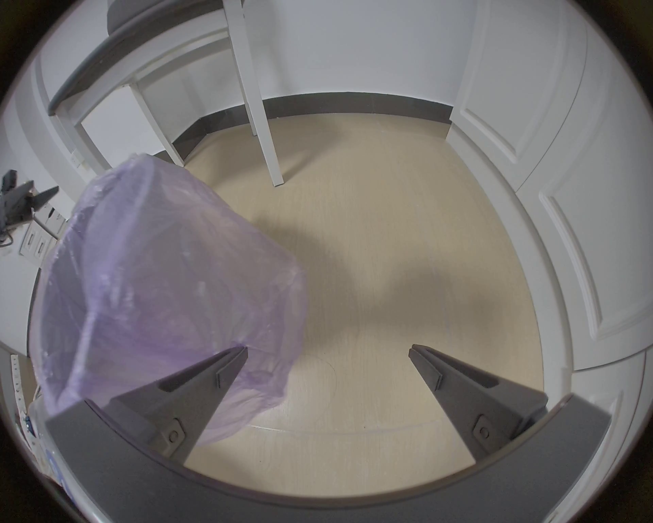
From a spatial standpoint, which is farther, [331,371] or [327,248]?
[327,248]

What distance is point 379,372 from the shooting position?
225mm

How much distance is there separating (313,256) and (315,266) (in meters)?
0.020

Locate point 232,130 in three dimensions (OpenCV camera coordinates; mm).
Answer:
(-419, -589, 621)

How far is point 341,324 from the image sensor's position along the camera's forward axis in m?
0.261

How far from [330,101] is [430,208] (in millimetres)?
631

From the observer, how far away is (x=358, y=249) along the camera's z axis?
1.043 ft

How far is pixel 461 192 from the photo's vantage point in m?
0.382

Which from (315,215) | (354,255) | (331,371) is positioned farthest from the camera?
(315,215)

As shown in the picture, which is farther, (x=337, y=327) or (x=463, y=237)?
(x=463, y=237)

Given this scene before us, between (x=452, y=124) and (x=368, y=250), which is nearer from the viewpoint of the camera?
(x=368, y=250)

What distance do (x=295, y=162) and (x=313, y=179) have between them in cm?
10.5

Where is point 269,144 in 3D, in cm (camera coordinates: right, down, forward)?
(-11.5, -24.1, 31.3)

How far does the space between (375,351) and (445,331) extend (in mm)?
123

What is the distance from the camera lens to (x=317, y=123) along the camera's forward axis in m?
0.576

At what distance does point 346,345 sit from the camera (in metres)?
0.247

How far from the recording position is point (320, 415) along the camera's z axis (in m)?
0.201

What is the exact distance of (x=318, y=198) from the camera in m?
0.382

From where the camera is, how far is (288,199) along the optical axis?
0.385 metres

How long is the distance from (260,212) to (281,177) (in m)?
0.103

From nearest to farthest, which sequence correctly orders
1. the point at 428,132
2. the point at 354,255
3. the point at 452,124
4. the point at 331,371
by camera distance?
the point at 331,371, the point at 354,255, the point at 452,124, the point at 428,132

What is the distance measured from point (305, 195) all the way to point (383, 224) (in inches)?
7.32

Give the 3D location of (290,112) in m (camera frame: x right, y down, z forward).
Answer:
(-0.154, -0.648, 0.620)
